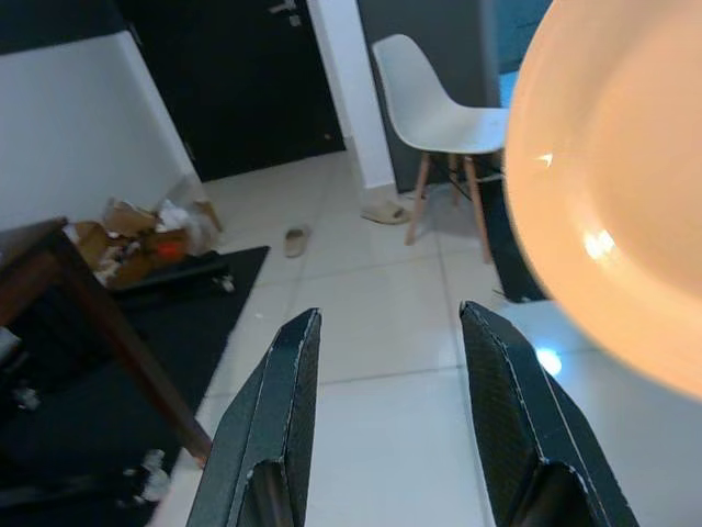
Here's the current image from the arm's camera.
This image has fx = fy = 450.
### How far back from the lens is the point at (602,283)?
roughly 18.9 cm

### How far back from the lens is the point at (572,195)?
roughly 17.7 cm

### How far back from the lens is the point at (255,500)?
roughly 6.5 cm

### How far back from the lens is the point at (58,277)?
roughly 76.1 cm

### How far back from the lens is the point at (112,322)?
roughly 82.9 cm

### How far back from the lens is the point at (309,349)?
roughly 9.5 cm

